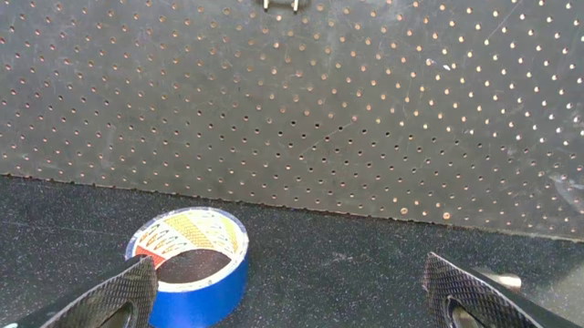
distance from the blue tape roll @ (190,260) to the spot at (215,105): 0.16 meters
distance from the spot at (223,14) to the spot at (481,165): 0.32 meters
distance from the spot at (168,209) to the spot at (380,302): 0.24 meters
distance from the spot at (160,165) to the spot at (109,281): 0.30 meters
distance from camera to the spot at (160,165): 0.35 meters
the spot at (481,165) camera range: 0.33 meters
